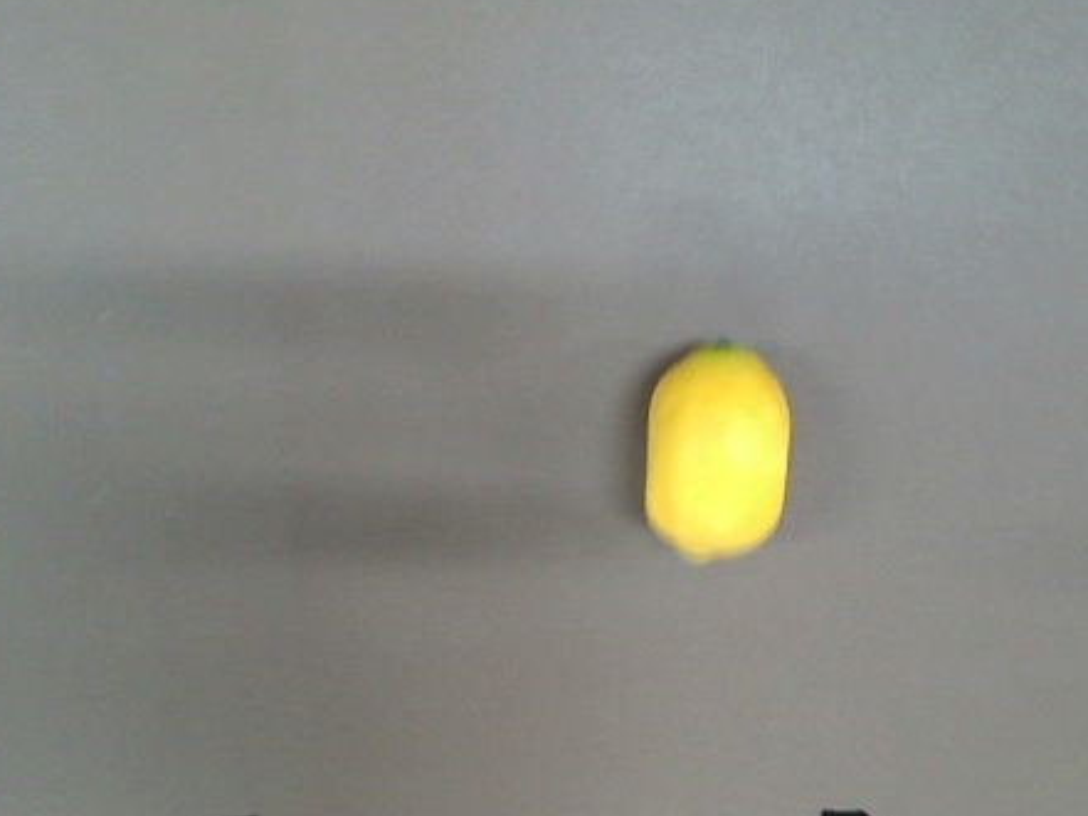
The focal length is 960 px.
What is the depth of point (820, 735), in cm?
46.1
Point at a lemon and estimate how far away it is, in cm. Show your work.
Location: (716, 408)
Edge pixels: (711, 561), (723, 340)
Size in the image = sqrt((723 - 711)^2 + (561 - 340)^2) = 221 px
Physical size: about 8.9 cm
Distance from the camera = focal length * physical size / size in the image = 960 * 8.9 / 221 = 38.7 cm
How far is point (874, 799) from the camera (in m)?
0.47
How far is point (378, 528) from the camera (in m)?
0.43
